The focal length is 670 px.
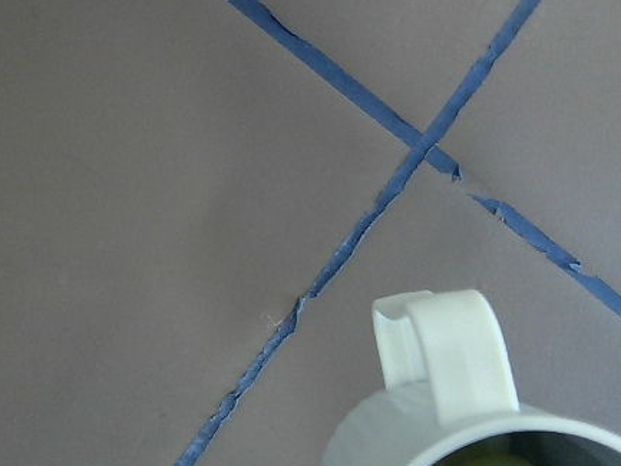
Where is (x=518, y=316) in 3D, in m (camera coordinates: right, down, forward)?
(0.123, 0.049, 0.400)

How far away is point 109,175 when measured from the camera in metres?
0.34

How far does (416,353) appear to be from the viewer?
7.15 inches

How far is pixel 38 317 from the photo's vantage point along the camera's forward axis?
1.120 feet

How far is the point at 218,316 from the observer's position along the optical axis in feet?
1.19

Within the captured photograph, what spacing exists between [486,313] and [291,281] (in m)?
0.20

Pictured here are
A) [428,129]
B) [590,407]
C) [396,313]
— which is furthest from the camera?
[590,407]

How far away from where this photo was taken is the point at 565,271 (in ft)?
1.31

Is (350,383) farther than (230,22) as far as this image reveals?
Yes

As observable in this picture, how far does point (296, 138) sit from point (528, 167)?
0.14 metres

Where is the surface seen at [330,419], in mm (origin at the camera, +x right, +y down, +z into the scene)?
(12, 108, 388)

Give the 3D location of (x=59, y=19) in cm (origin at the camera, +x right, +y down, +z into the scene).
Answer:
(-12.1, -10.3, 31.7)

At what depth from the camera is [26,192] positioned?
1.079 ft

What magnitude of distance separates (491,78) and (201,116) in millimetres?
159

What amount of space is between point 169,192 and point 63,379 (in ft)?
0.37

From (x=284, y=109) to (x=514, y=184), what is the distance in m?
0.14

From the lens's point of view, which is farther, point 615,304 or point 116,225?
point 615,304

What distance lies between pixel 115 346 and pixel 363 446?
0.20 meters

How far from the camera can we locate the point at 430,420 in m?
0.17

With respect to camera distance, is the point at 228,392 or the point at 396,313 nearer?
the point at 396,313

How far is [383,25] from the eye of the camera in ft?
1.14

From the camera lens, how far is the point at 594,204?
39.5 centimetres

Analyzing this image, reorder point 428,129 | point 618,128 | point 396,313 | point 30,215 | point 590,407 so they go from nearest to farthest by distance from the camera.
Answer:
point 396,313 → point 30,215 → point 428,129 → point 618,128 → point 590,407
